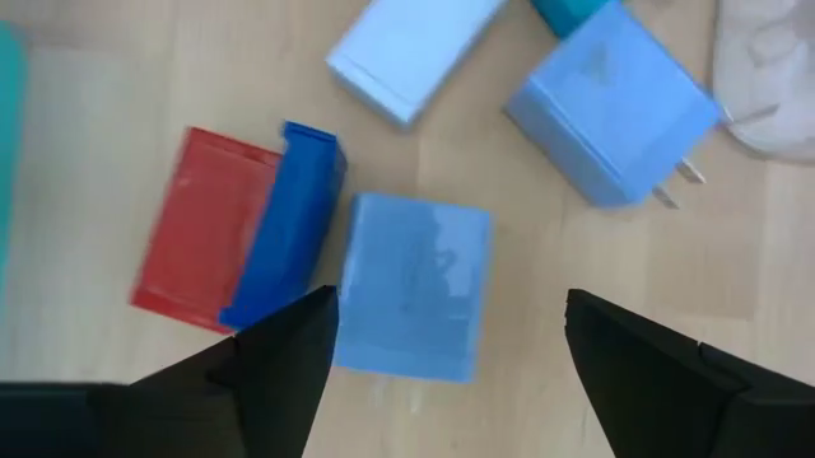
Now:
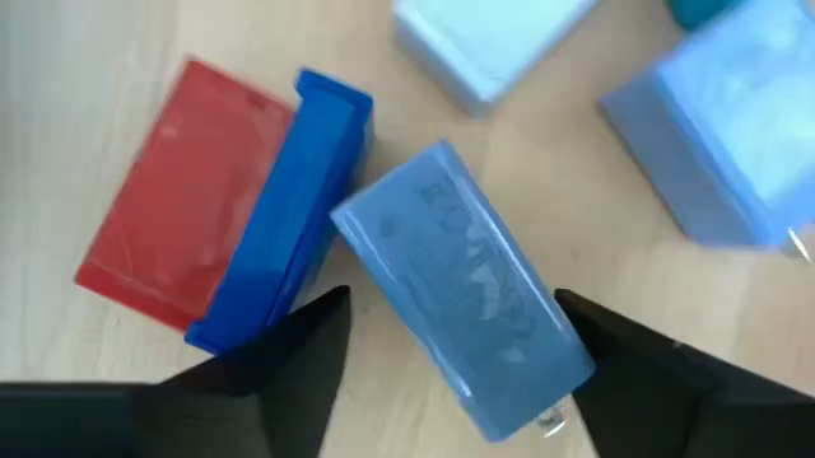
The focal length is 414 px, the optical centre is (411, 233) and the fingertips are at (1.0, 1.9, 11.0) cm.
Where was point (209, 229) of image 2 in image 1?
[224, 253]
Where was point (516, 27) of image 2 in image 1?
[422, 63]
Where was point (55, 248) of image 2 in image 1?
[107, 277]
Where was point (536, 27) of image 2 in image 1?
[438, 61]
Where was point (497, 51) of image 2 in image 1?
[411, 83]
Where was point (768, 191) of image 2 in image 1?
[624, 159]
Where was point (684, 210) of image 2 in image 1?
[582, 183]
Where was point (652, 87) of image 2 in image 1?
[531, 91]
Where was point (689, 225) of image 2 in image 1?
[586, 194]
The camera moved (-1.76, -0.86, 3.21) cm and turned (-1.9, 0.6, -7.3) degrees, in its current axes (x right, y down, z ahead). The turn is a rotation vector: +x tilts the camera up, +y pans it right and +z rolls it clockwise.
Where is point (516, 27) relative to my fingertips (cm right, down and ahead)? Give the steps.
Match in image 1: (422, 63)
Lens distortion: small
Without the rotation = (422, 63) rotated by (1.9, -0.6, 7.3) degrees = (440, 49)
Shift in x = 440 − 516 = -76 px
Pixels from centre = 440 − 411 = 29 px
Depth = (focal length × move right − pixels from centre × move ahead) / shift = (414 × (-1.76) − 29 × 3.21) / (-76) = (-728.64 − 93.09) / (-76) = -821.73 / (-76) = 10.8 cm
Right of the camera = (x − centre x) × depth / focal length = (516 − 411) × 10.8 / 414 = 2.7 cm
Down from the camera = (y − centre y) × depth / focal length = (27 − 233) × 10.8 / 414 = -5.4 cm
Offset = (right, down, depth) − fingertips = (2.7, -5.4, 10.8) − (1.0, 1.9, 11.0) = (1.7, -7.3, -0.2) cm
Would closing now pinch that exact spot? no
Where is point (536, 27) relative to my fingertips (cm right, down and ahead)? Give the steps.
Match in image 1: (438, 61)
Lens distortion: small
Without the rotation = (438, 61) rotated by (1.9, -0.6, 7.3) degrees = (457, 50)
Shift in x = 457 − 536 = -79 px
Pixels from centre = 457 − 411 = 46 px
Depth = (focal length × move right − pixels from centre × move ahead) / shift = (414 × (-1.76) − 46 × 3.21) / (-79) = (-728.64 − 147.66) / (-79) = -876.3 / (-79) = 11.1 cm
Right of the camera = (x − centre x) × depth / focal length = (536 − 411) × 11.1 / 414 = 3.4 cm
Down from the camera = (y − centre y) × depth / focal length = (27 − 233) × 11.1 / 414 = -5.5 cm
Offset = (right, down, depth) − fingertips = (3.4, -5.5, 11.1) − (1.0, 1.9, 11.0) = (2.4, -7.4, 0.1) cm
Would closing now pinch that exact spot? no
